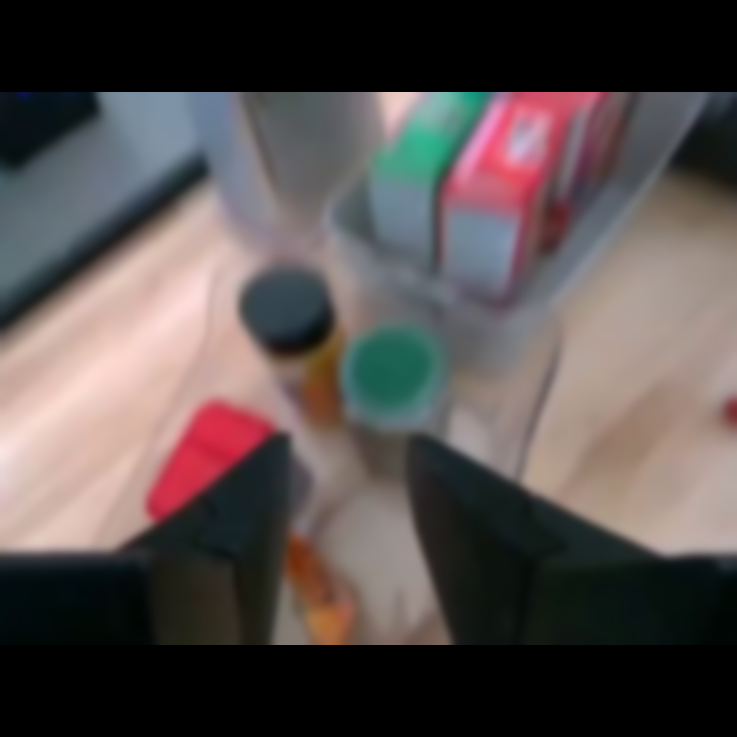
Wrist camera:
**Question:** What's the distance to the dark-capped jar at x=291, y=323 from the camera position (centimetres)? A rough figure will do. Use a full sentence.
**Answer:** The range from the camera to the dark-capped jar at x=291, y=323 is 23 centimeters.

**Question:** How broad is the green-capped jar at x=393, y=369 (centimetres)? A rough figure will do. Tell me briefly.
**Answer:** In reality, the green-capped jar at x=393, y=369 is 5 centimeters wide.

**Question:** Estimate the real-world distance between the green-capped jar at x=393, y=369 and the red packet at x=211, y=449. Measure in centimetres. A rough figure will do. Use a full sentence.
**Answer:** The estimated distance from the red packet at x=211, y=449 to the green-capped jar at x=393, y=369 is 10 centimeters.

